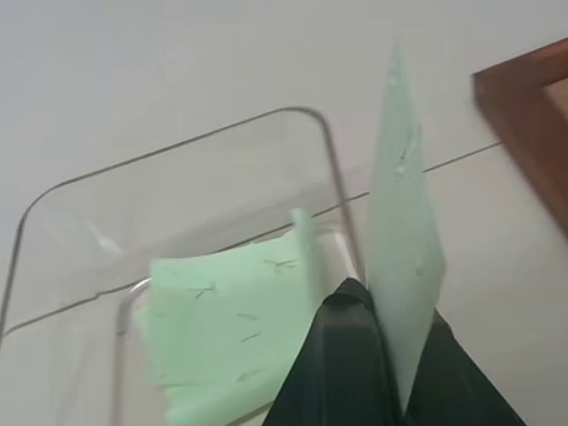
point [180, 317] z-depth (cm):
21
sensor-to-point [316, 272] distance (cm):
20
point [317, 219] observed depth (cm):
23
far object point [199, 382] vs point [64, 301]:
point [64, 301]
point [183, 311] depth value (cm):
21
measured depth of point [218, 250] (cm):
23
